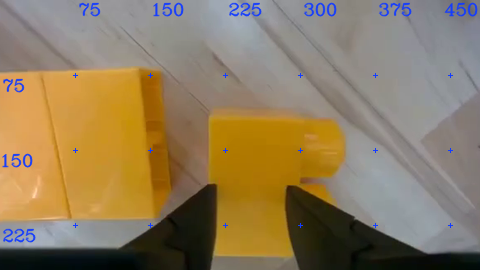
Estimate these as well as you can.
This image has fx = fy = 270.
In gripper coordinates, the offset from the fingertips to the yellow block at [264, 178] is 0.5 cm right, 0.6 cm up and 0.3 cm forward.
